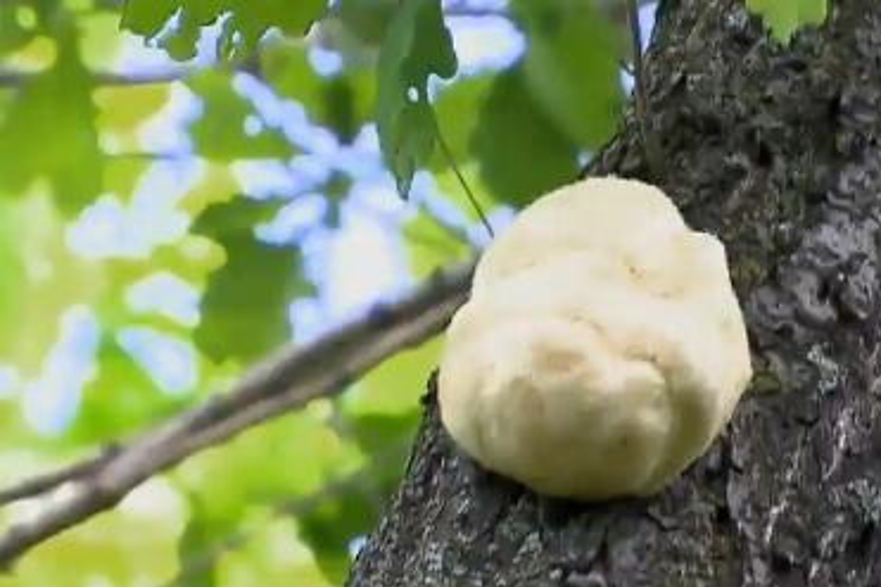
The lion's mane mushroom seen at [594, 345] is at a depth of 136 centimetres.
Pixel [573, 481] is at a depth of 135 centimetres.
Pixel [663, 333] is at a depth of 137 centimetres.
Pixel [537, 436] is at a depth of 135 centimetres.
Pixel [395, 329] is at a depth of 202 centimetres.
